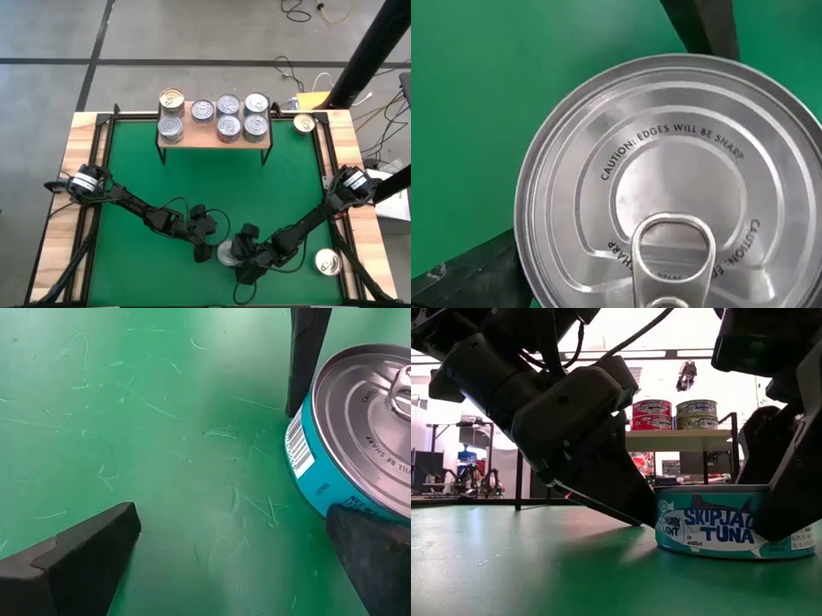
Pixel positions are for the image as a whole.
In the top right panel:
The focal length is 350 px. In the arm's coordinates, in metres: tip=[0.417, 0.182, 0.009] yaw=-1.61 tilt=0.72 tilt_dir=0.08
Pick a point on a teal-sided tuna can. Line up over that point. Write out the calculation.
Teal-sided tuna can: at (683, 191)
Spot straight below the gripper: (684, 240)
Offset right in the picture ≈ 0.001 m
Offset up in the picture ≈ 0.009 m
Picture right, in the arm's axes = (cos(yaw), sin(yaw)) = (cos(-1.61), sin(-1.61)) = (-0.039, -0.999)
Picture up, in the arm's axes = (-sin(yaw), cos(yaw)) = (0.999, -0.039)
Move = offset right × picture right + offset up × picture up = 0.001 × (-0.039, -0.999) + 0.009 × (0.999, -0.039) = (0.009, -0.001) m
New position = tip + move = (0.417, 0.182) + (0.009, -0.001) = (0.426, 0.181) m
Distance to move = √(0.009² + (-0.001)²) = 0.009 m
Lined up before moving (within 0.02 m)? 0.009 < 0.02, so yes
